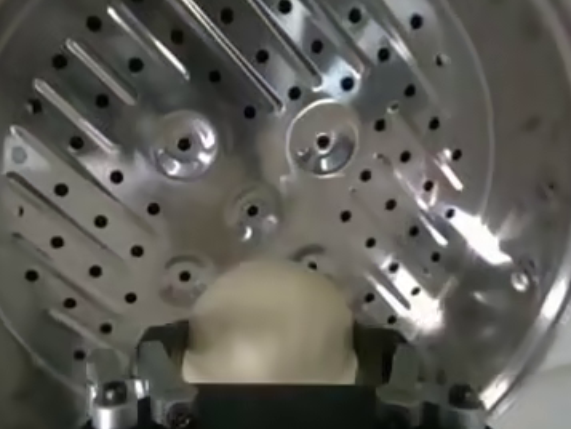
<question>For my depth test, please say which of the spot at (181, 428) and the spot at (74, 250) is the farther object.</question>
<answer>the spot at (74, 250)</answer>
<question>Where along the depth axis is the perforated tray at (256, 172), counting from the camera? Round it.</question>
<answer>roughly 11in</answer>
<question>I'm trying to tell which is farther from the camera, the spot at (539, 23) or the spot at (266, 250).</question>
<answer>the spot at (266, 250)</answer>
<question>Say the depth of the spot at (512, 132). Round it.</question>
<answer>roughly 12in</answer>
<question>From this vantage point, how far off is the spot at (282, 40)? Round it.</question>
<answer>roughly 10in</answer>
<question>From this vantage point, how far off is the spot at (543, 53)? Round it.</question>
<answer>roughly 9in</answer>
